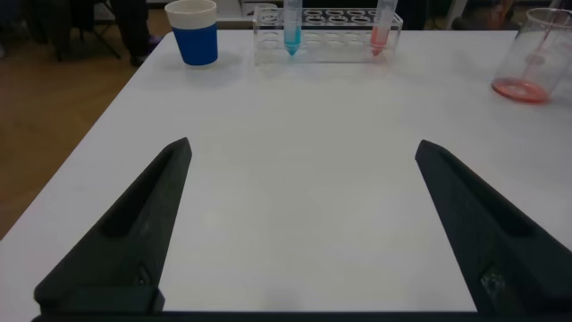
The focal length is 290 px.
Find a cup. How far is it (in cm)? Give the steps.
Pixel: (191, 13)
Opposite edges: (173, 33), (216, 32)
Size in pixels = sqrt((216 - 173)^2 + (33 - 32)^2) = 43 px
Actual size ≈ 6.5 cm
Distance from the camera = focal length * actual size / size in pixels = 290 * 6.5 / 43 = 43.8 cm
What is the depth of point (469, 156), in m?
0.33
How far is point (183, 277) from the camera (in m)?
0.22
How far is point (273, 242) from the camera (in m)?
0.24
